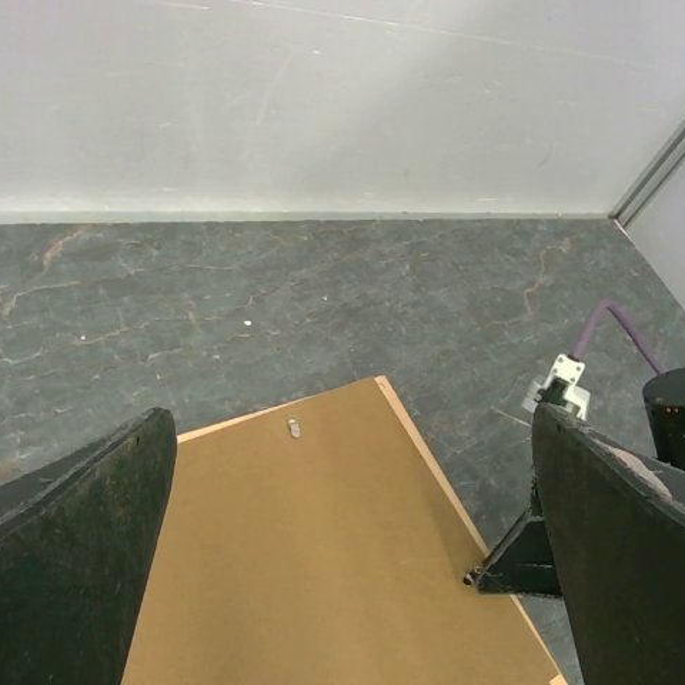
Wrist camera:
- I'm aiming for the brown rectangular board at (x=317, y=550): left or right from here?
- left
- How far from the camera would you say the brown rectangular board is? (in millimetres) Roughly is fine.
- ~515mm
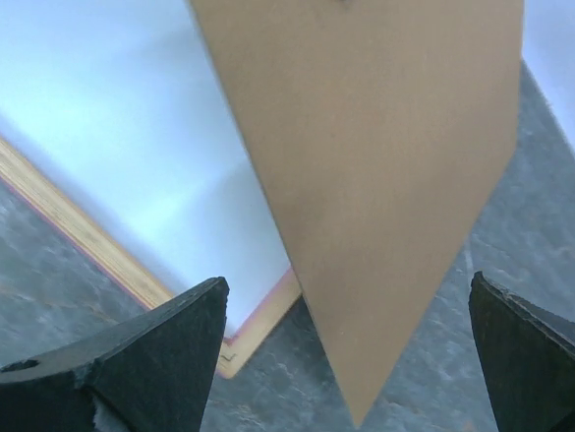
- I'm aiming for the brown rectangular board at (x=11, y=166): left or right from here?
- left
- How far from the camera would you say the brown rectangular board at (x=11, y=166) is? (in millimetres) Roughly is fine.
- ~240mm
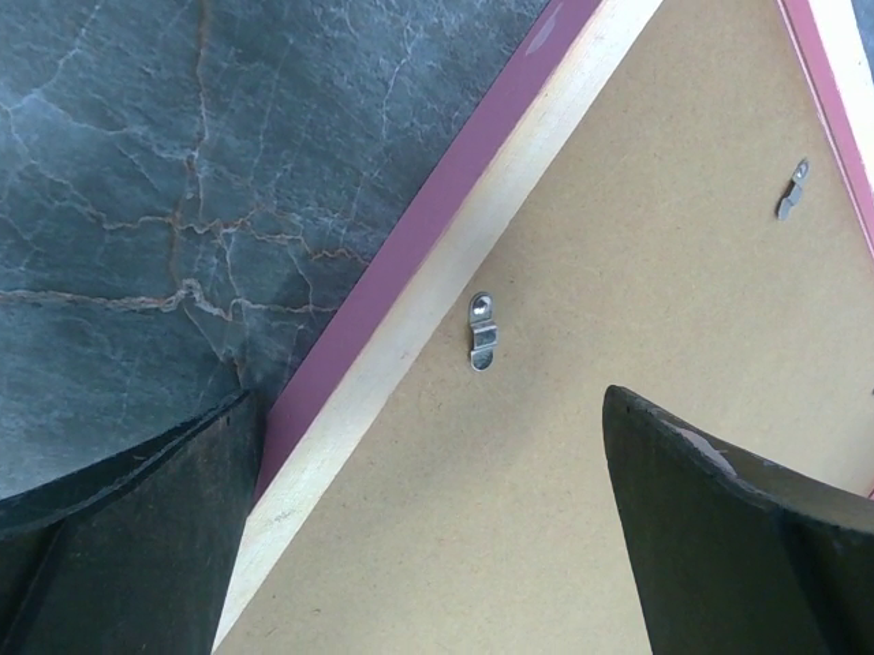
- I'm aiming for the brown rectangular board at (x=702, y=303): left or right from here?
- right
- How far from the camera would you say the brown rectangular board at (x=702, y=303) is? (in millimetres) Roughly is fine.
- ~219mm
